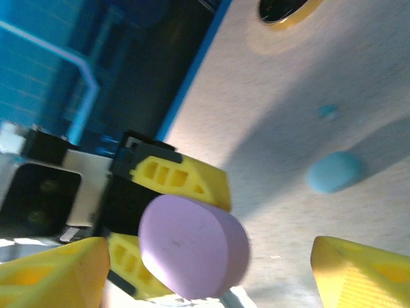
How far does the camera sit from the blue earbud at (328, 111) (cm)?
Looks like 32.9 cm.
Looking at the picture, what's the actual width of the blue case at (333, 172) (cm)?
About 4.0 cm across.
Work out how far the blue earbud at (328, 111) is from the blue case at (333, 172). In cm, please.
9.0 cm or so.
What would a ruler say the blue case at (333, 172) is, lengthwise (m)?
Roughly 0.062 m at its longest.
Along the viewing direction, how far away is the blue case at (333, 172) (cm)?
28.5 cm from the camera.
